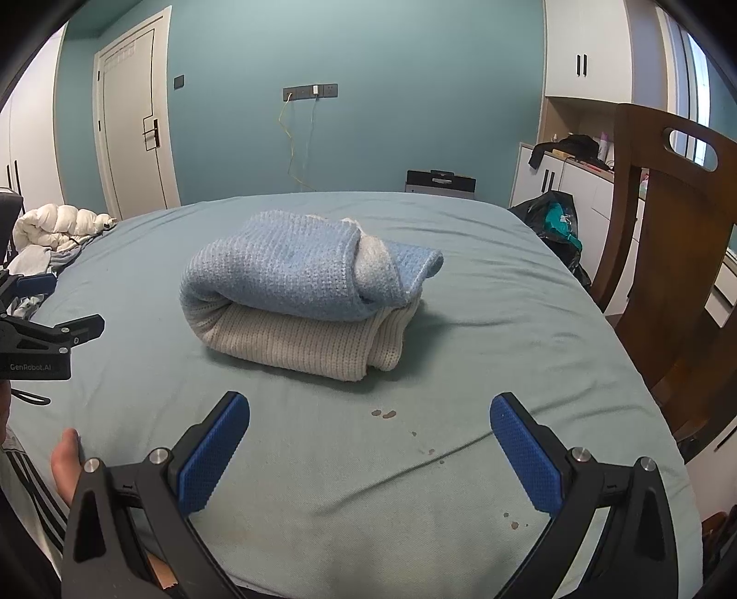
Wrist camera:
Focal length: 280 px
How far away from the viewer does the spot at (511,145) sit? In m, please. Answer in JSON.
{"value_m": 1.453}

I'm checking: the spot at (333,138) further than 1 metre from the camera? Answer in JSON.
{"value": true}

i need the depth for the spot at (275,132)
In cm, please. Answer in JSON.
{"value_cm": 146.5}

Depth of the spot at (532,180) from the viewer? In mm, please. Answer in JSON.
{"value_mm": 1415}

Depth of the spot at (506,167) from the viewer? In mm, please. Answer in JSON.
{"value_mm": 1550}

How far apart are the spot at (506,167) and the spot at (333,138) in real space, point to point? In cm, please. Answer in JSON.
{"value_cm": 114.2}

